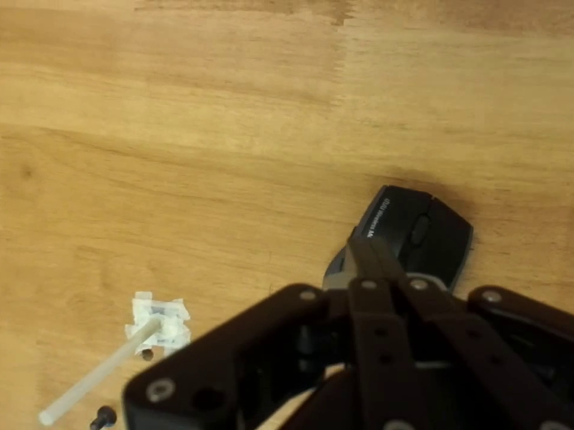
Is it the case that the spot at pixel (539, 142) is closer to the camera than the spot at pixel (59, 293)? Write 1 for yes and 0 for no.
1
Is it the case that the spot at pixel (258, 70) is closer to the camera than the spot at pixel (402, 288)? Write 1 for yes and 0 for no.
0
Is it the case that the spot at pixel (101, 30) is closer to the camera than the spot at pixel (481, 300)? Write 1 for yes and 0 for no.
0
What depth would a depth sensor at the camera report for the spot at pixel (158, 282) (mm)? A rough figure will do. Leave out the unit.
300
Estimate the real-world distance between the spot at pixel (539, 142) and the spot at pixel (481, 300). (in mm) A rough figure will do. Leave out the unit.
160
